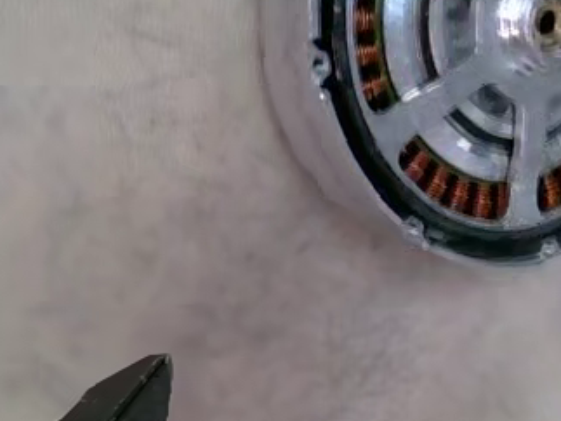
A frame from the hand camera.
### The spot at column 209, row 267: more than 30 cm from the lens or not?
no

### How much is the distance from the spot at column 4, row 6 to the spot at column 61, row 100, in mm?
17 mm

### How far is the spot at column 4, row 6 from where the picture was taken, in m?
0.120 m

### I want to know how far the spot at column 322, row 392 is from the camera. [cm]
15.6 cm

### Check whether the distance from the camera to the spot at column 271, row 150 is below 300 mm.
yes

